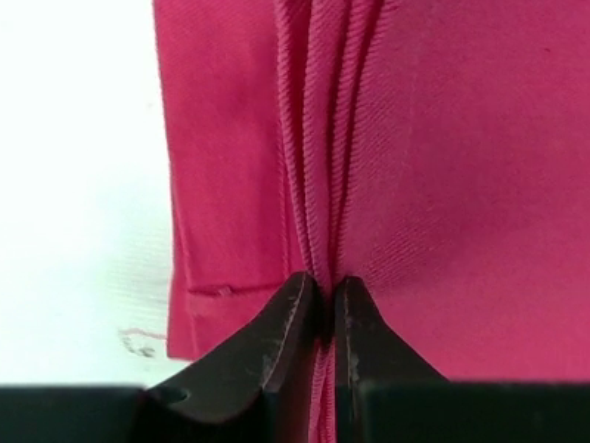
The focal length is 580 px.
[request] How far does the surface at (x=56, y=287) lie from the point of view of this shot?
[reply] 0.283 m
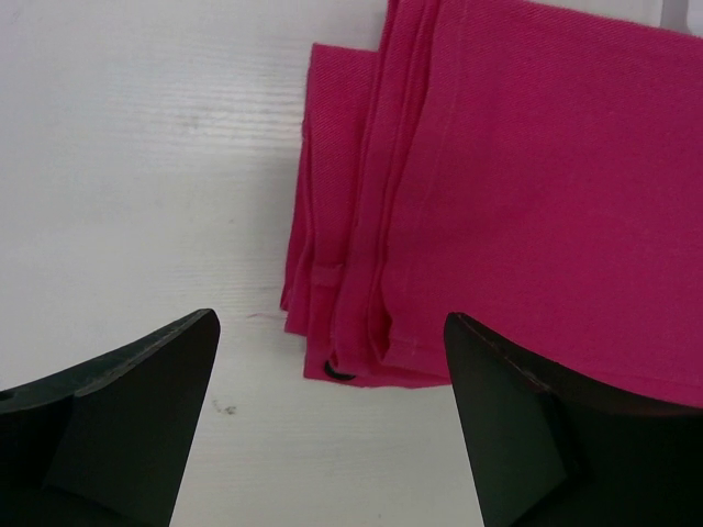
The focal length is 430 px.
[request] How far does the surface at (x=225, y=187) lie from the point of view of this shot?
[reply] 0.256 m
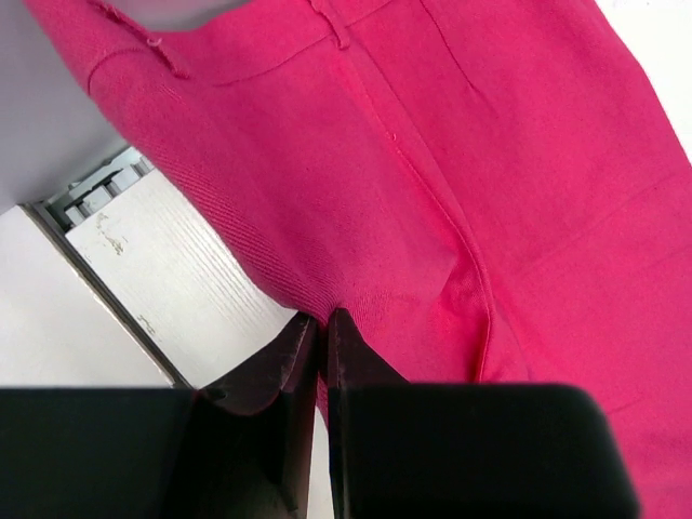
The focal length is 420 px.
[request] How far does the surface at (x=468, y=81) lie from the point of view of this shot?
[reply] 0.315 m
